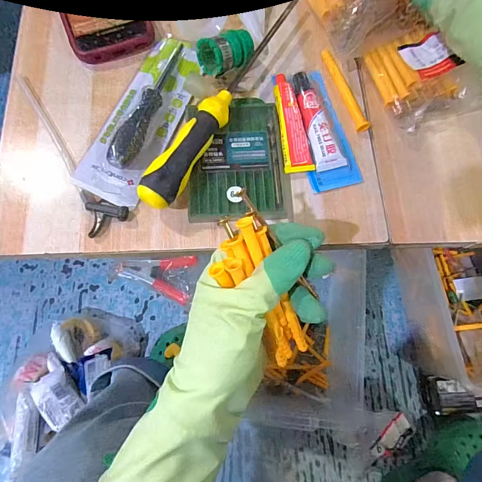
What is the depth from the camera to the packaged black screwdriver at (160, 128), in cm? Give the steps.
Opposite edges: (183, 42), (101, 199)
Physical size parallel to the image plane ≈ 16.0 cm
Size in pixels = √((183 - 101)² + (199 - 42)²) = 177 px
Focal length ≈ 340 px
Distance from the camera = focal length × physical size / size in pixels = 340 × 16.0 / 177 = 30.7 cm
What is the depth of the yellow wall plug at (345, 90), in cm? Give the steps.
Opposite edges: (324, 49), (365, 131)
Physical size parallel to the image plane ≈ 9.0 cm
Size in pixels = √((365 - 324)² + (131 - 49)²) = 92 px
Distance from the camera = focal length × physical size / size in pixels = 340 × 9.0 / 92 = 33.3 cm
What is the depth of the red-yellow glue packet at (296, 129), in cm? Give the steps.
Opposite edges: (282, 73), (296, 173)
Physical size parallel to the image plane ≈ 9.3 cm
Size in pixels = √((296 - 282)² + (173 - 73)²) = 101 px
Distance from the camera = focal length × physical size / size in pixels = 340 × 9.3 / 101 = 31.3 cm
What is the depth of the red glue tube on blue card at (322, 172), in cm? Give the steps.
Opposite edges: (302, 71), (332, 190)
Physical size parallel to the image plane ≈ 11.5 cm
Size in pixels = √((332 - 302)² + (190 - 71)²) = 123 px
Distance from the camera = focal length × physical size / size in pixels = 340 × 11.5 / 123 = 31.8 cm
